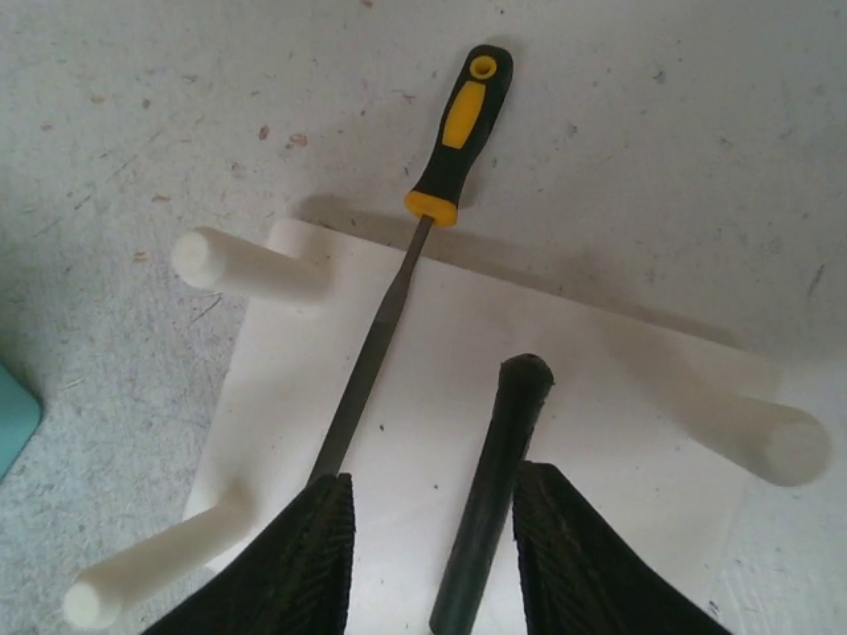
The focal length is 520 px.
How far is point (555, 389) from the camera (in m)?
0.155
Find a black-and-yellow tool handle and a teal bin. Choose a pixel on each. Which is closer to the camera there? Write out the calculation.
Black-and-yellow tool handle: pixel (481, 89), depth ≈ 15.9 cm
Teal bin: pixel (19, 406), depth ≈ 19.5 cm
Depths: 15.9 < 19.5
Closer: black-and-yellow tool handle
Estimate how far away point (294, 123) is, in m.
0.187
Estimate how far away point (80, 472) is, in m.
0.199
